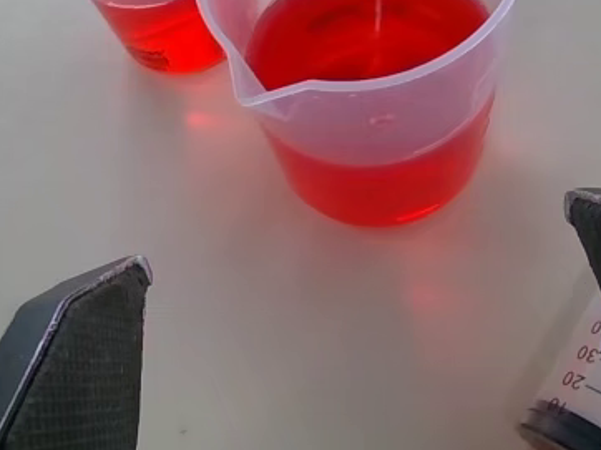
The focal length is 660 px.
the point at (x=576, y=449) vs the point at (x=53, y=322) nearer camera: point at (x=53, y=322)
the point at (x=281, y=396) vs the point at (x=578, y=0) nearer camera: point at (x=281, y=396)
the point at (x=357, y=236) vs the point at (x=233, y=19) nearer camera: point at (x=233, y=19)
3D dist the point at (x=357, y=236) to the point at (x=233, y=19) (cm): 9.1
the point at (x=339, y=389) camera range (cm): 22.6
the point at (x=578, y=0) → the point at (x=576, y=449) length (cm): 18.5
